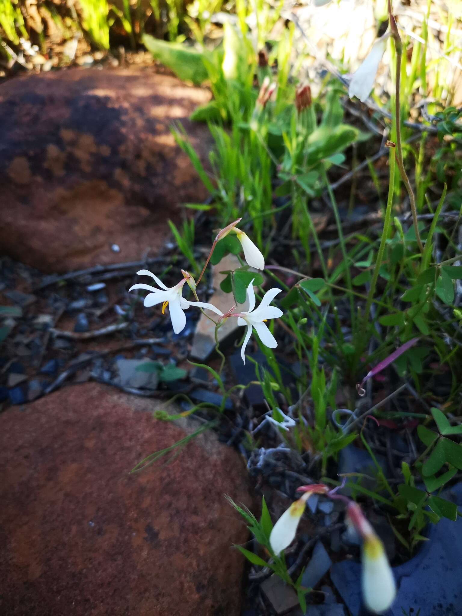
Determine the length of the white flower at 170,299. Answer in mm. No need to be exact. 30 millimeters
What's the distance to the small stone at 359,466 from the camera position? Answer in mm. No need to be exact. 203 millimeters
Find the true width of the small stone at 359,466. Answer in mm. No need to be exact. 19 millimeters
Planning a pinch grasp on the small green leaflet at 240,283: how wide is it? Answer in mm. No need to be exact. 11 millimeters
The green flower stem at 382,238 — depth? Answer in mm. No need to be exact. 175 millimeters
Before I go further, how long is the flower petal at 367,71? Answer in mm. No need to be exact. 21 millimeters
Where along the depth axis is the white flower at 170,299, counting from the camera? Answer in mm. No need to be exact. 164 millimeters
